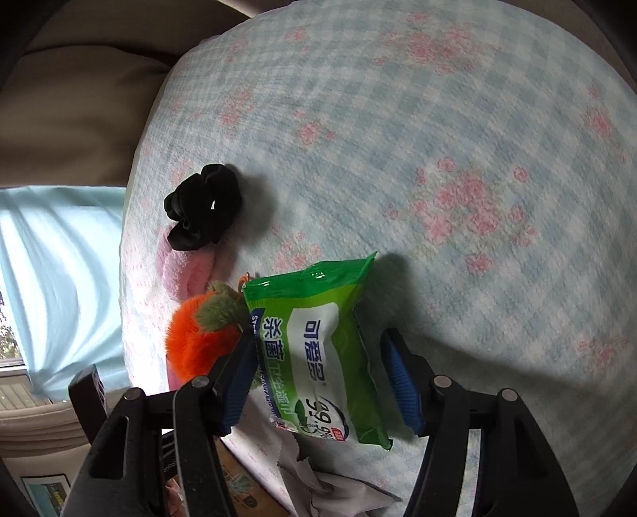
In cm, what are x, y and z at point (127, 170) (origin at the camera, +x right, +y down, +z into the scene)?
(-57.0, -30.6, 51.3)

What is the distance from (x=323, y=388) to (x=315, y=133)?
14.5 cm

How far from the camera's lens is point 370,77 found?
0.361 feet

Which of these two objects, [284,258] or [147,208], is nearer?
[284,258]

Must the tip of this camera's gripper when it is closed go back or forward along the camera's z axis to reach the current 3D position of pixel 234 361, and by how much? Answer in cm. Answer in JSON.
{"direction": "back", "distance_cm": 3.5}

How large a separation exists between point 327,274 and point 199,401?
0.077 metres

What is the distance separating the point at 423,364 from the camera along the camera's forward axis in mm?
88

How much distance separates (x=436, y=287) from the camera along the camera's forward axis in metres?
0.107

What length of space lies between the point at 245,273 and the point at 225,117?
15.8cm

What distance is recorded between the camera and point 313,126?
5.45 inches

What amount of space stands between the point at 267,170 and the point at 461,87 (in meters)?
0.141

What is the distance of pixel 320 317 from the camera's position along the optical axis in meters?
0.101

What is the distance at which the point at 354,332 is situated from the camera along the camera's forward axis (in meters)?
0.103

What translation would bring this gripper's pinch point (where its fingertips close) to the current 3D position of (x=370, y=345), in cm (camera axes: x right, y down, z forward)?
(2.7, 0.4, 0.1)

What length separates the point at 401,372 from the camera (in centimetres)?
9.1

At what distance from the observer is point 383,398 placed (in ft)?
0.418

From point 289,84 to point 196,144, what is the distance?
0.145 metres

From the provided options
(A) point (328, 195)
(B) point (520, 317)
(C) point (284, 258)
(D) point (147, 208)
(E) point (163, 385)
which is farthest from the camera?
(E) point (163, 385)

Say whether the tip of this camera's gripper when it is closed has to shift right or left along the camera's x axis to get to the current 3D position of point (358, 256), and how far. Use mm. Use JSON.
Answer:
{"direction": "right", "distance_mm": 20}

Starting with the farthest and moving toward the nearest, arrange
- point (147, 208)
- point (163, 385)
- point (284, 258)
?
point (163, 385) → point (147, 208) → point (284, 258)

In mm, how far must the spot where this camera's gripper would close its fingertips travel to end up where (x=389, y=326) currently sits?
37

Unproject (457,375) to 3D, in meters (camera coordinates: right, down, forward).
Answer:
(0.070, 0.052, 0.102)

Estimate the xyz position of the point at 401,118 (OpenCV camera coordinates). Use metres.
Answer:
(0.044, -0.082, 0.106)

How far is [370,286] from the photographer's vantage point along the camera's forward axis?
5.03 inches

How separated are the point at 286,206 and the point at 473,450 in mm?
199

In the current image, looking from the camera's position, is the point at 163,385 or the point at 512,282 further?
the point at 163,385

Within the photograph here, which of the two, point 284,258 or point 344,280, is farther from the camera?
point 284,258
